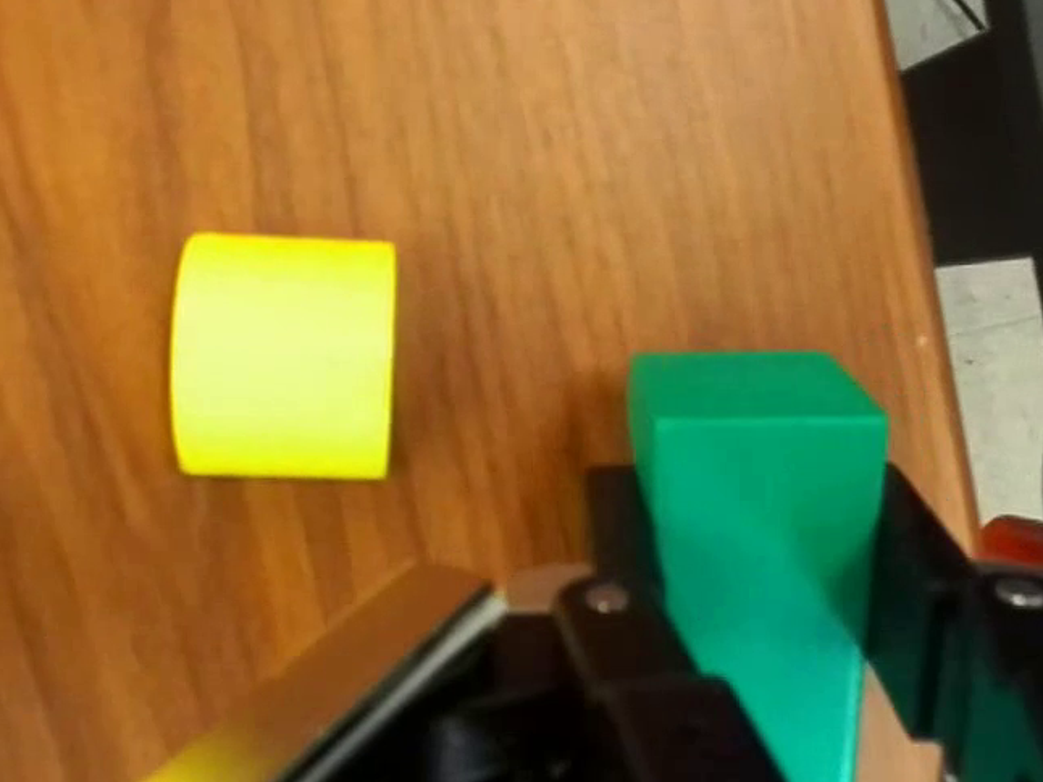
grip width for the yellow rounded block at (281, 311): 3 centimetres
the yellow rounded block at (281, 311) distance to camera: 17 centimetres
